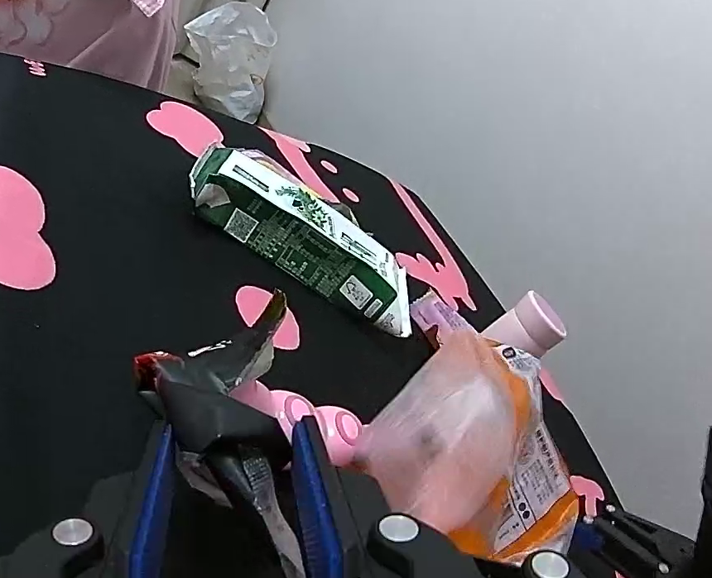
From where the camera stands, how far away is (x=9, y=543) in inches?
4.21

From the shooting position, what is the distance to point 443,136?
3.772 feet

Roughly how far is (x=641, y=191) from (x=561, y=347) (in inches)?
12.02

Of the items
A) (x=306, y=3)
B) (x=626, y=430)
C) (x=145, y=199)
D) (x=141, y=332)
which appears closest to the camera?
(x=141, y=332)

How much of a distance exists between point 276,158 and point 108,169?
0.19 m

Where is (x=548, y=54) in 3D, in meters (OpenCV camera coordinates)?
(0.422, -0.473, 0.922)

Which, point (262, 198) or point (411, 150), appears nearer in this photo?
point (262, 198)

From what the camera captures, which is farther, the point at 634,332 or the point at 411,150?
the point at 411,150

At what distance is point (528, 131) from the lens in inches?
37.77

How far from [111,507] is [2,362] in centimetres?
10.5

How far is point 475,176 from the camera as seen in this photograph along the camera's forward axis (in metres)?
1.06

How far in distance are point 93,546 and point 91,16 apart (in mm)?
438

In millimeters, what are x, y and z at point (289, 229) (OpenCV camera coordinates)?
(-39, -35, 298)

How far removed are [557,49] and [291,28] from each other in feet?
4.05

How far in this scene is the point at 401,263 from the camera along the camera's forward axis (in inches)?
17.50

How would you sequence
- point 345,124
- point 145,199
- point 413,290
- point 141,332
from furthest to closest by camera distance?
point 345,124 > point 413,290 > point 145,199 > point 141,332

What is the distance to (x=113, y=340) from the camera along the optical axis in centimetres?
18.8

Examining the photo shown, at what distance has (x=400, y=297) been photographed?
32.0 centimetres

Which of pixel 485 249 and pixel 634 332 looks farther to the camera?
pixel 485 249

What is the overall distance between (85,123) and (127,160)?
0.148ft

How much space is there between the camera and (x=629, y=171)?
2.547 ft

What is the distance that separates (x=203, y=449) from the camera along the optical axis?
102 millimetres

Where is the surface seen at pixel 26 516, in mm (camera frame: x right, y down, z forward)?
(-94, 69, 117)
